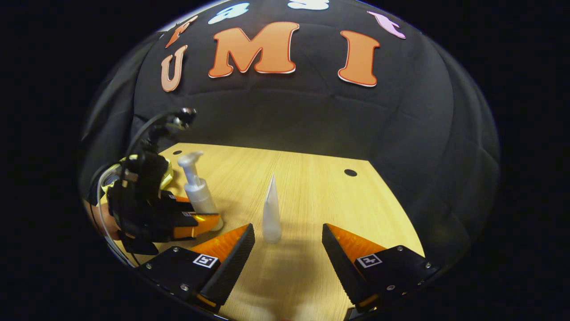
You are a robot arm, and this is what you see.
Input: I want to know how far point (x=246, y=161) is from the camera.
A: 55.5 centimetres B: 116.9 centimetres
Output: A
Input: In this image, which is closer: point (x=184, y=81) or point (x=346, y=264)?
A: point (x=184, y=81) B: point (x=346, y=264)
Output: B
Input: Which would the camera see as farther away: point (x=378, y=213) or point (x=281, y=149)?
A: point (x=378, y=213) B: point (x=281, y=149)
Output: B
Input: Find the depth of point (x=338, y=162).
A: 18.5 centimetres B: 32.9 centimetres C: 58.5 centimetres D: 104.1 centimetres
Output: C
